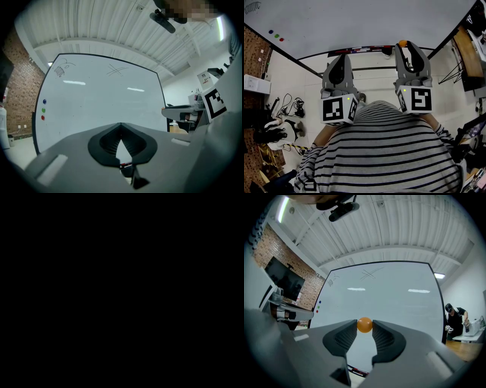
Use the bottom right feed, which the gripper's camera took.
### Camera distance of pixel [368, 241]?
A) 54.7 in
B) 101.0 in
A

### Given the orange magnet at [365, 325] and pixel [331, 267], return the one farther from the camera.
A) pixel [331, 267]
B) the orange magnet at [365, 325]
A

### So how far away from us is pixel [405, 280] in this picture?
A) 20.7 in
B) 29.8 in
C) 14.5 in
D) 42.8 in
C

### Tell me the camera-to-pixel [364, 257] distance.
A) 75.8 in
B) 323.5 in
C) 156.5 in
A

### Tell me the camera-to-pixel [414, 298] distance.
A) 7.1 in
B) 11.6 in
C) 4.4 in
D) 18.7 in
B

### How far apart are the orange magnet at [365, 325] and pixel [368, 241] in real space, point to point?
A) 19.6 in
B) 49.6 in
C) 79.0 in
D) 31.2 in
C

